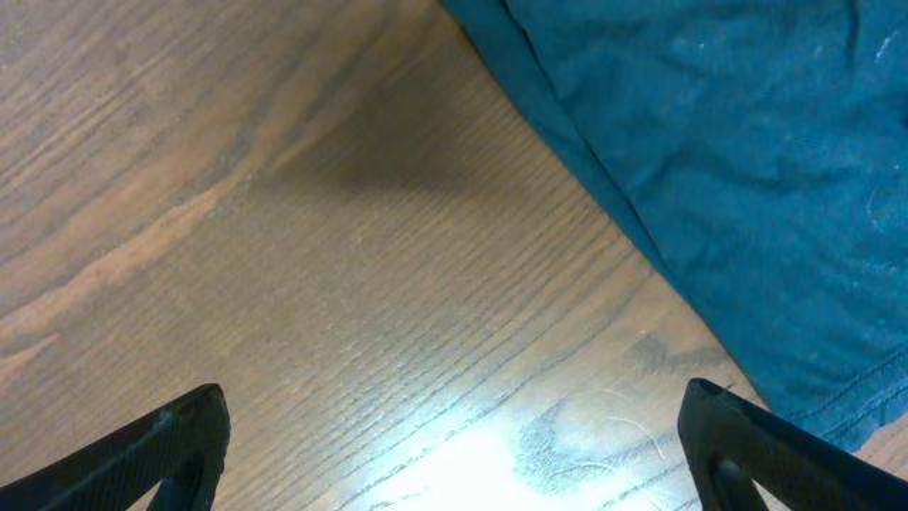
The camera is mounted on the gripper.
the navy garment @ x=717, y=107 lateral side vs the fingertips ... right
Up/down to aim the gripper at the navy garment @ x=717, y=107 (camera frame) ... up
gripper advance to level with the navy garment @ x=717, y=107 (m) ... 0.168
